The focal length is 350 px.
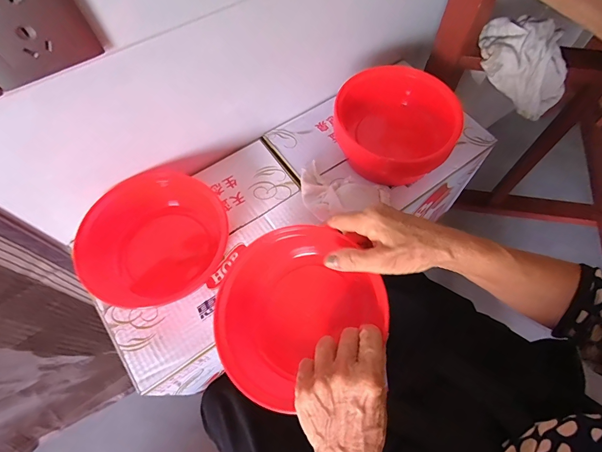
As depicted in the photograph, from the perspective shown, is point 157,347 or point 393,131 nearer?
point 157,347

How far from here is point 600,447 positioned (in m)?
0.222

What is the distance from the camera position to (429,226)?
1.001 ft

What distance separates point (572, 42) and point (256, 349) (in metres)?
0.663

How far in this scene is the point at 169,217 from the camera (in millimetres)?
479

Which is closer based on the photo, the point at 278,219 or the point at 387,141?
the point at 278,219

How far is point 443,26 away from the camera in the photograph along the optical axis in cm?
54.1

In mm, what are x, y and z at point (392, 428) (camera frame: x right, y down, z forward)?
(107, 232, 396)

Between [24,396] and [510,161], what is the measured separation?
55.22 inches

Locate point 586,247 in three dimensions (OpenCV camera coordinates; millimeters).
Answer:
(960, 72, 1100)

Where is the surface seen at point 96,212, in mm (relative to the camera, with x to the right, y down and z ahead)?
(-240, -16, 441)

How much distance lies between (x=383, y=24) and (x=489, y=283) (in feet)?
1.662

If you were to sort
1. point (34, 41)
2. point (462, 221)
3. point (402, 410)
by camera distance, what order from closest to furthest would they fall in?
1. point (34, 41)
2. point (402, 410)
3. point (462, 221)

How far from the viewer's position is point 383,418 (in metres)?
0.277

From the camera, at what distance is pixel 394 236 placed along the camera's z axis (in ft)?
0.993

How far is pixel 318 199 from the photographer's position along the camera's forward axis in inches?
18.74

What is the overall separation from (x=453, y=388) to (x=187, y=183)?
402 millimetres

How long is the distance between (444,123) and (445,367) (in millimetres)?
335

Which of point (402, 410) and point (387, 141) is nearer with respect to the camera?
point (402, 410)

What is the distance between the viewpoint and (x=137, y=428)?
2.933 feet

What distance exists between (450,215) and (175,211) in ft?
3.308

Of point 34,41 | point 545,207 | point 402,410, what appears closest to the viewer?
point 34,41

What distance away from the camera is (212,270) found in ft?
1.484
